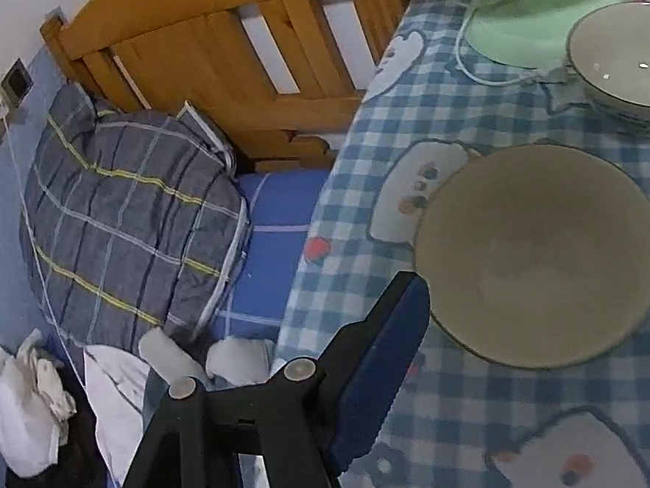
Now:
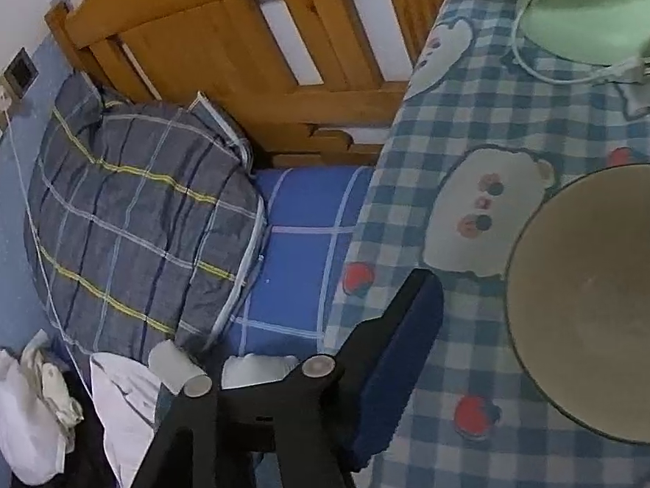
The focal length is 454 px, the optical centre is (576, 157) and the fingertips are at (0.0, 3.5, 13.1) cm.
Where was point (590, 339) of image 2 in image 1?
[494, 292]
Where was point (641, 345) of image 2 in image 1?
[538, 299]
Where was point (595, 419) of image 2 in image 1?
[500, 353]
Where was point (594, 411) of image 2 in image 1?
[498, 347]
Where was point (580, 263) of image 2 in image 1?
[484, 230]
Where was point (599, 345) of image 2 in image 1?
[502, 298]
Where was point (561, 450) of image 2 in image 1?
[475, 393]
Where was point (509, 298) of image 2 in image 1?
[417, 256]
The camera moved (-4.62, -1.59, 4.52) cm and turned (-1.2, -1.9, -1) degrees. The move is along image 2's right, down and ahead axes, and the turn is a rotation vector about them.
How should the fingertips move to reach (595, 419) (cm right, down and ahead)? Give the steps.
Match in image 1: (500, 353)
Lens distortion: too large to triangulate
Depth ~ 14.8 cm
Right of the camera ~ 0.7 cm
Down from the camera ~ 9.7 cm
Offset = (right, down, depth) - fingertips = (0.7, 9.7, 14.8) - (0.0, 3.5, 13.1) = (0.7, 6.2, 1.7) cm
Would the fingertips close on that exact spot? no
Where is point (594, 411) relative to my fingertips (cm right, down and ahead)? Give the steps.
Match in image 1: (498, 347)
Lens distortion: too large to triangulate
Depth ~ 15.2 cm
Right of the camera ~ 0.7 cm
Down from the camera ~ 9.6 cm
Offset = (right, down, depth) - fingertips = (0.7, 9.6, 15.2) - (0.0, 3.5, 13.1) = (0.7, 6.1, 2.1) cm
Would the fingertips close on that exact spot? no
